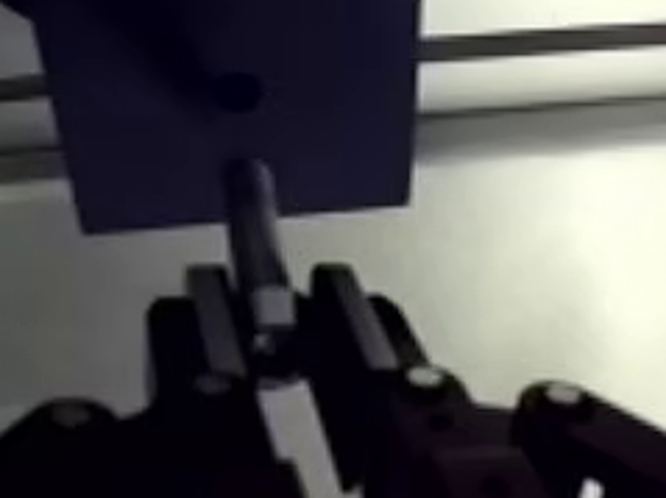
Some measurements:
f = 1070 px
depth margin the surface at 360,154 over the bolt seen at 249,221 = 4 centimetres
depth reading for the surface at 338,76 = 21 centimetres
the surface at 241,376 depth (from camera) = 14 centimetres
camera-to-surface at 71,235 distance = 32 centimetres
the surface at 620,318 or the surface at 620,429 nearer camera = The surface at 620,429
estimated depth of the surface at 380,349 = 15 centimetres
measured distance the surface at 71,235 to the bolt seen at 249,221 = 15 centimetres
